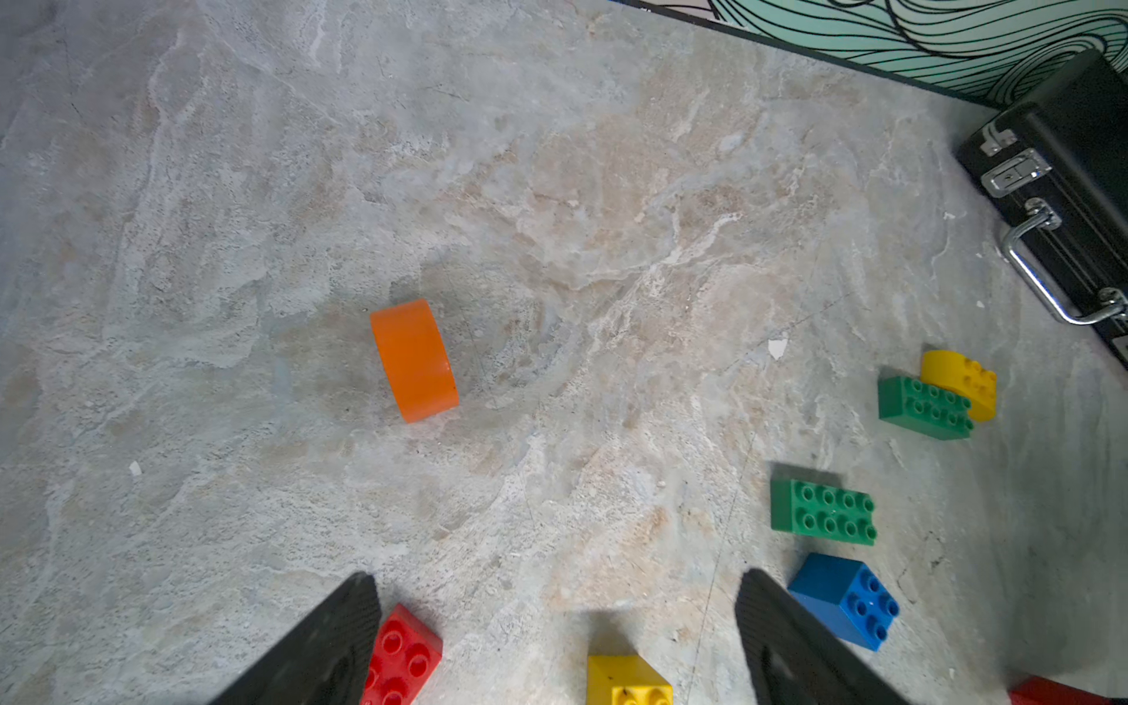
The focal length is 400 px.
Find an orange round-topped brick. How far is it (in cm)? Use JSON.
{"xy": [413, 360], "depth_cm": 20.5}
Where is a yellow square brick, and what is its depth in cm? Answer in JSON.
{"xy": [630, 681], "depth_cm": 19.6}
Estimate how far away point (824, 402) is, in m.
0.296
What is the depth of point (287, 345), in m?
0.228
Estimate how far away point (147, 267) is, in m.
0.224
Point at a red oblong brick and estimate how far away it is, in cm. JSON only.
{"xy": [400, 656], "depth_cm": 18.7}
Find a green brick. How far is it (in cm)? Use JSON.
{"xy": [924, 408], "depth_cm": 29.3}
